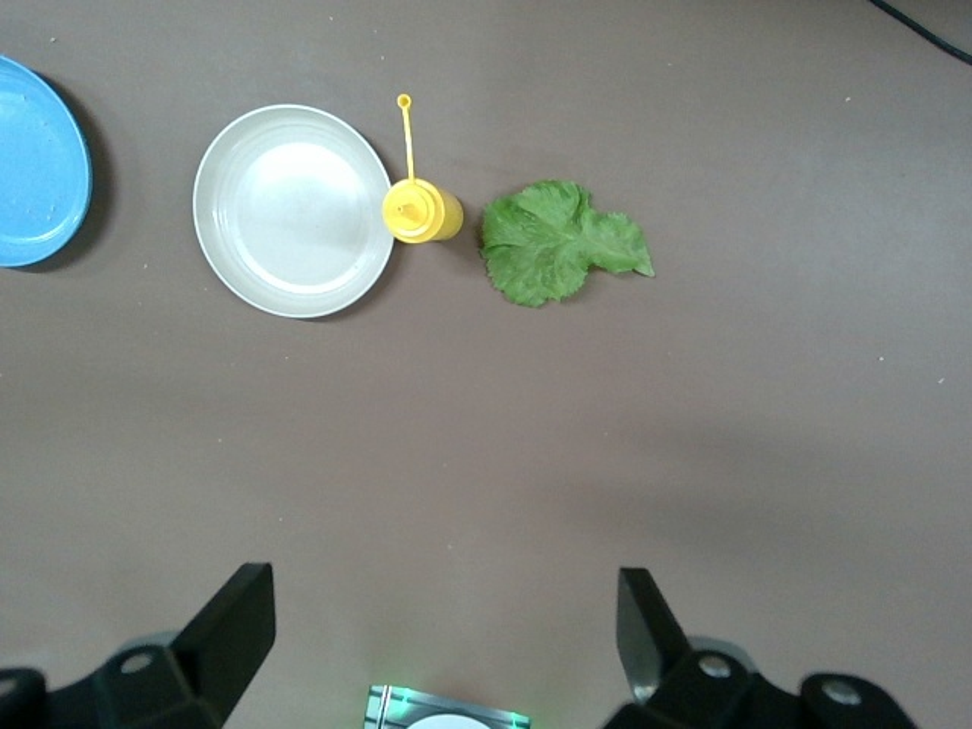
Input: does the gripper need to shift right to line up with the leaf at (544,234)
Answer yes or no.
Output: yes
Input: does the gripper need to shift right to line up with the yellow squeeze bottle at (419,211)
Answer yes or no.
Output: no
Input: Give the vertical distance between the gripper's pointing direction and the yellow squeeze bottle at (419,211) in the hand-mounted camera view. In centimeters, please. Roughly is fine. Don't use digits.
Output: fourteen centimetres up
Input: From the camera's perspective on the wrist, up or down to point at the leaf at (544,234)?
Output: up
